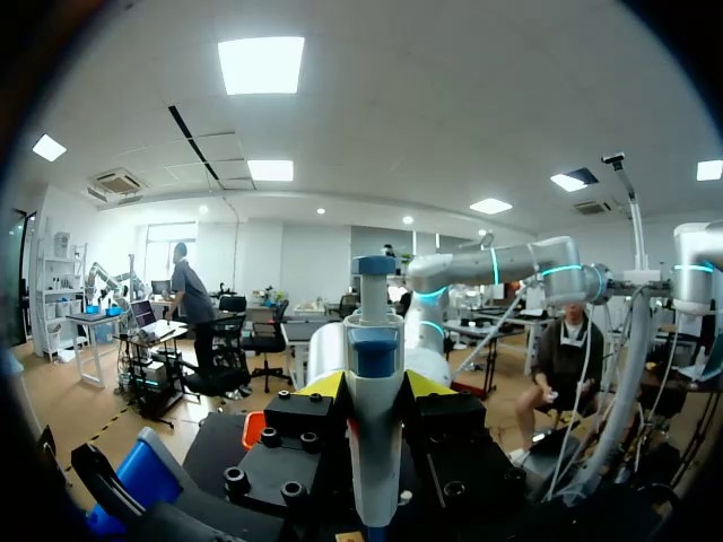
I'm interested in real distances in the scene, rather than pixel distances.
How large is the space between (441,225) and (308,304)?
3.466m

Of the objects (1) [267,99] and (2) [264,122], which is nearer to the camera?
(1) [267,99]

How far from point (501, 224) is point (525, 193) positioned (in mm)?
1943

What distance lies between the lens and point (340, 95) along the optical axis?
1480 millimetres

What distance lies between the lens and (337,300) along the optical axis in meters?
5.197

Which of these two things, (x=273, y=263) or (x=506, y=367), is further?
(x=273, y=263)

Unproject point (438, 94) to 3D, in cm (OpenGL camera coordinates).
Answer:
(52.3, 149.7, -141.7)

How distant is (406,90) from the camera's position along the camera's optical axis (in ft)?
4.655

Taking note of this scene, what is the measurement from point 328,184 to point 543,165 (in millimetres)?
3064

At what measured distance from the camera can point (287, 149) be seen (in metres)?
2.276

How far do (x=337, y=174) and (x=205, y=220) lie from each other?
3.412 m

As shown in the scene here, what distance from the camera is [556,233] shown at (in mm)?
4868

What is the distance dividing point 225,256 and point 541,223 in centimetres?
718.9

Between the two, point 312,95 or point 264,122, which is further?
point 264,122

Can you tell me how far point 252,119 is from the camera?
1609 millimetres

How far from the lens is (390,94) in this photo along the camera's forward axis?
4.832ft

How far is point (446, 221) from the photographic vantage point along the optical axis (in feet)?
16.442

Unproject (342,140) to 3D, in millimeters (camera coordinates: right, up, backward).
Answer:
(-315, 1494, -2193)

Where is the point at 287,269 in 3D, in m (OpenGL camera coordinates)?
(-1.820, 0.285, -4.899)

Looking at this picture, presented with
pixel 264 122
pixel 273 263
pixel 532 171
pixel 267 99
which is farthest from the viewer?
pixel 273 263

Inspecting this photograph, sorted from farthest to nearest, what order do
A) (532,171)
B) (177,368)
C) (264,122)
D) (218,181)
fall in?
(218,181) > (532,171) > (264,122) > (177,368)

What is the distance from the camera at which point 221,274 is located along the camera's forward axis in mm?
4397

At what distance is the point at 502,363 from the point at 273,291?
391.7cm
